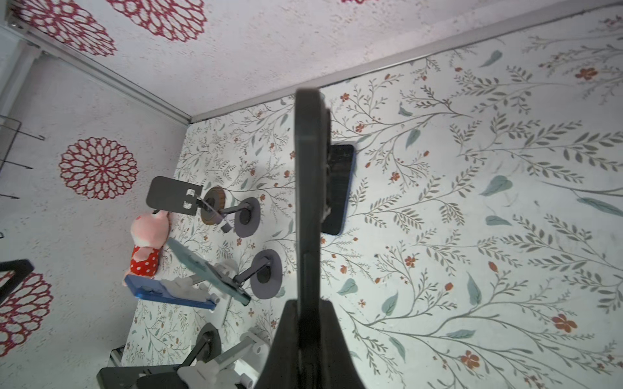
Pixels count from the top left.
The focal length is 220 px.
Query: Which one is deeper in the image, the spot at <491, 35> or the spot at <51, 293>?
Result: The spot at <51, 293>.
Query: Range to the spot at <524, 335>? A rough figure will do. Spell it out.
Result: Twenty-two centimetres.
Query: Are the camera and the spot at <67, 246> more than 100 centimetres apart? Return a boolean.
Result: False
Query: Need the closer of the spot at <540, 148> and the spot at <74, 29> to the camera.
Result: The spot at <540, 148>.
